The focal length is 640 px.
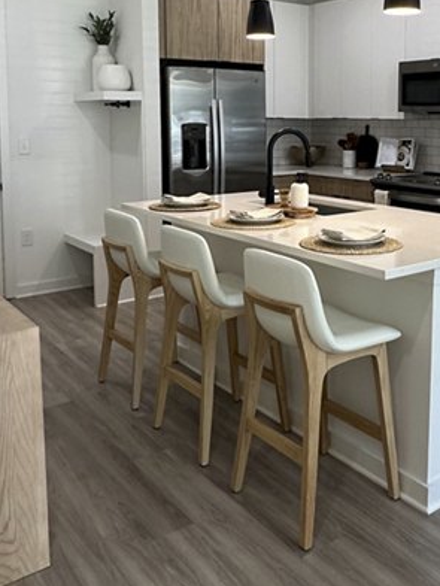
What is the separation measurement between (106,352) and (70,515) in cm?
117

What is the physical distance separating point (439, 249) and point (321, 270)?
622 mm

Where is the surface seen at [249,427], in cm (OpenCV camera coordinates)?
(12, 47, 247)

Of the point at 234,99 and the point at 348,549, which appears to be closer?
the point at 348,549

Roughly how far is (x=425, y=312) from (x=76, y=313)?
10.2 ft

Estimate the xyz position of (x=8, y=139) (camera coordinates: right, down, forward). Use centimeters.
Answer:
(-159, -118, 498)

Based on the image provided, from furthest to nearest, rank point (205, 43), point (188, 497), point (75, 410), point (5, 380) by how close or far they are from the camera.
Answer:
point (205, 43)
point (75, 410)
point (188, 497)
point (5, 380)

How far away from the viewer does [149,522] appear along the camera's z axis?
246 cm

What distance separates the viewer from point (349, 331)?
226 centimetres

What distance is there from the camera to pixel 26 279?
211 inches

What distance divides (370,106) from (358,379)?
131 inches

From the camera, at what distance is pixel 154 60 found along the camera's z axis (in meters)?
4.70

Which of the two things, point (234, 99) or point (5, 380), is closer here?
point (5, 380)

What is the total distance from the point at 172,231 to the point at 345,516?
4.17ft

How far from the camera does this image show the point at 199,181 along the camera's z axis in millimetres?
5037

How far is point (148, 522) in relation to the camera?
2.46 metres

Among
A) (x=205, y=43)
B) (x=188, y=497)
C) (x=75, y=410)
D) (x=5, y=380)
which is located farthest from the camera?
(x=205, y=43)

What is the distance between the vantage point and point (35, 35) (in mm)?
4867

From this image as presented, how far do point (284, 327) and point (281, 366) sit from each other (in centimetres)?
68

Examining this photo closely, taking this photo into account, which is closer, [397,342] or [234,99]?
[397,342]

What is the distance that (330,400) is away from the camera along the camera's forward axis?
2.83 m

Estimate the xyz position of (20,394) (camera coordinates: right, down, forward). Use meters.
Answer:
(-0.60, 0.29, 2.17)

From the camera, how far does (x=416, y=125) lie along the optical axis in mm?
5278
